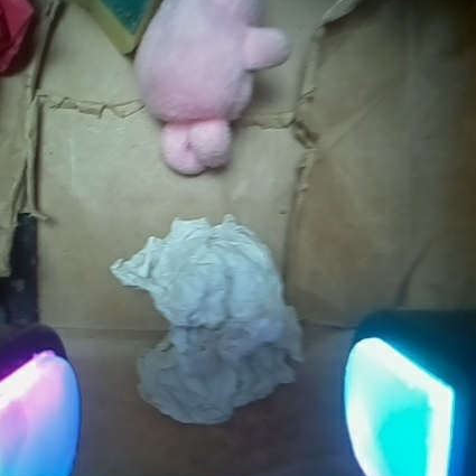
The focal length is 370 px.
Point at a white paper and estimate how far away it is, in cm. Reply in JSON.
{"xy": [215, 319], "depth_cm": 10.7}
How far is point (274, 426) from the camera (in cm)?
15.9
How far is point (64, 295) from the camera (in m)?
0.151
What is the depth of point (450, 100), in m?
0.143
